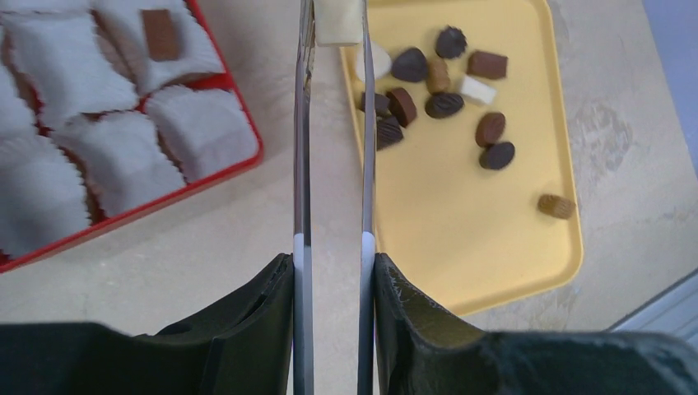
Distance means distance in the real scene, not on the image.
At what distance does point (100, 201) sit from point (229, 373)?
0.257 m

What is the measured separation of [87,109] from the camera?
0.260m

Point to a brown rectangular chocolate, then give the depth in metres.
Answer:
(160, 34), 0.270 metres

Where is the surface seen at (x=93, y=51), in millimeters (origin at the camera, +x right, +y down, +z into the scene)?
(-194, -111, 260)

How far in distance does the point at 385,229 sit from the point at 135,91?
0.237 m

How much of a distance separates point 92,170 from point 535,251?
408mm

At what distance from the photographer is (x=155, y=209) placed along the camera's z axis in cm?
27.1

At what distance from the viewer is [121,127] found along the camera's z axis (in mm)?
268

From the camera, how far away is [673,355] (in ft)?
0.106

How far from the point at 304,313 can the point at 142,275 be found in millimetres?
230

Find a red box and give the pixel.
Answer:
[239, 157]

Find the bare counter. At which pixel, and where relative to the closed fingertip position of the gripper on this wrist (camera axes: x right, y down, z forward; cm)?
[272, 206], offset (-6.4, -2.0, 16.4)

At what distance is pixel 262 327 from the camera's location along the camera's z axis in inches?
3.37

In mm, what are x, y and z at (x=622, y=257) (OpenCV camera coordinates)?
(308, 65, 402)

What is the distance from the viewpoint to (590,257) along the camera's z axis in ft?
1.285

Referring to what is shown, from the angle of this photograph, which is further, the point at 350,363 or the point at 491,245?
the point at 491,245

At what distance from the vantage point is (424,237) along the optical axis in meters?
0.344

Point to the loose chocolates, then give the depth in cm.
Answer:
(445, 91), 33.4 cm

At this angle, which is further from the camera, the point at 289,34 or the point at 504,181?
the point at 504,181

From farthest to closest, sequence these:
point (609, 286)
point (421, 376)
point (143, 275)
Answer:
point (609, 286) > point (143, 275) > point (421, 376)

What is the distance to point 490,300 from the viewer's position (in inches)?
14.13

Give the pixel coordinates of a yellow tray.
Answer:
(461, 239)
